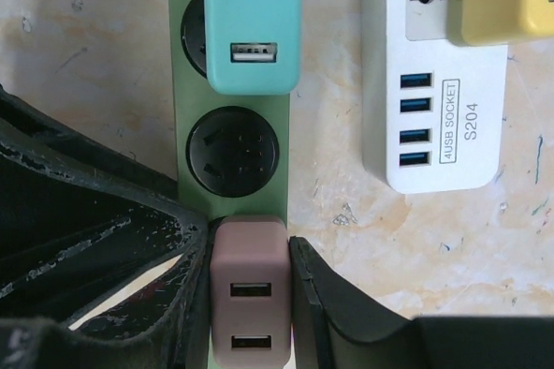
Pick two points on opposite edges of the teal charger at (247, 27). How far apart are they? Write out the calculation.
Real span ≈ 2.5 cm
Edges: (205, 27), (300, 27)
Span in the image = 300 − 205 = 95 px
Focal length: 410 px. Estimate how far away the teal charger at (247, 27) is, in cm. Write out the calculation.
Distance = focal length × real span / span in the image = 410 × 2.5 / 95 = 10.8 cm
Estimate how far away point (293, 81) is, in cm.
11.0
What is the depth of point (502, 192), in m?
0.204
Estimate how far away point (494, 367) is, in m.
0.032
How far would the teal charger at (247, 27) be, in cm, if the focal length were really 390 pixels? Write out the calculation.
Distance = focal length × real span / span in the image = 390 × 2.5 / 95 = 10.3 cm
